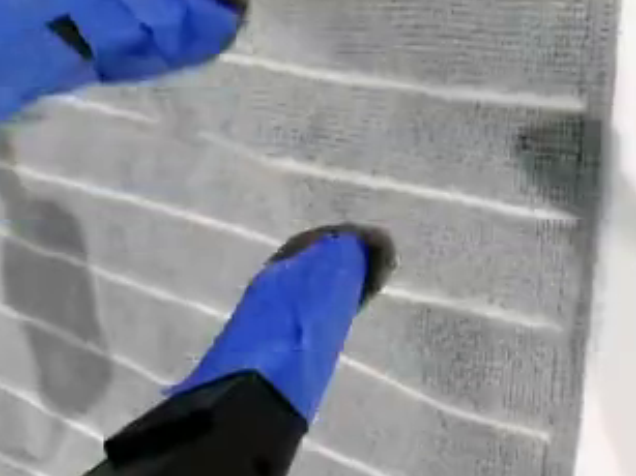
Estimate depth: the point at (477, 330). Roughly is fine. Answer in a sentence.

The depth of the point at (477, 330) is 0.22 meters.

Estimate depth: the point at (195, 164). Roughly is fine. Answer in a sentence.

The depth of the point at (195, 164) is 0.28 meters.

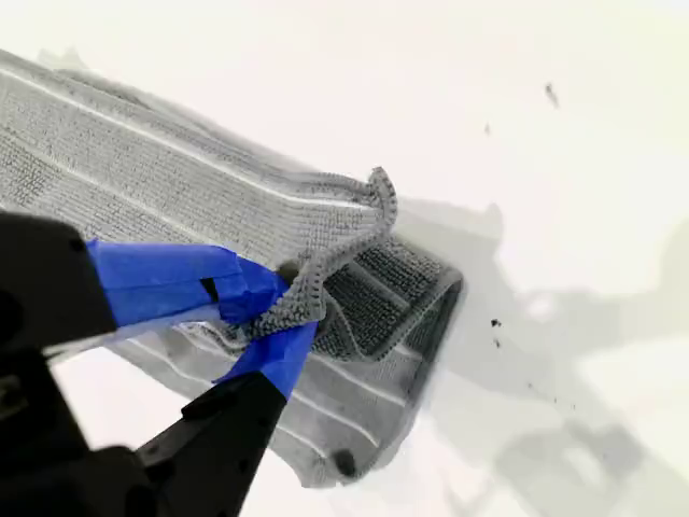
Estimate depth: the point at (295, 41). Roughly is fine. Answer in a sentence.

The depth of the point at (295, 41) is 0.20 meters.

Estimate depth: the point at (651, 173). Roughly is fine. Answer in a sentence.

The depth of the point at (651, 173) is 0.16 meters.

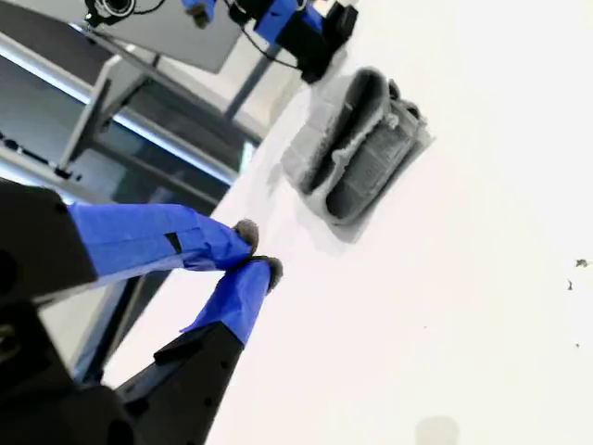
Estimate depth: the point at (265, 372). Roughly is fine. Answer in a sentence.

The depth of the point at (265, 372) is 0.29 meters.

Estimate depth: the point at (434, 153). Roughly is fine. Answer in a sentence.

The depth of the point at (434, 153) is 0.26 meters.

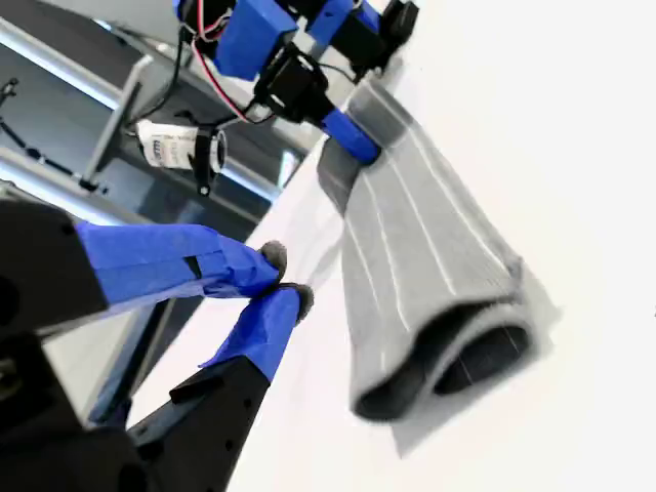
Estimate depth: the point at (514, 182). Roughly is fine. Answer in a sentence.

The depth of the point at (514, 182) is 0.25 meters.

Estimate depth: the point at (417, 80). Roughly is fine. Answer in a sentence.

The depth of the point at (417, 80) is 0.47 meters.

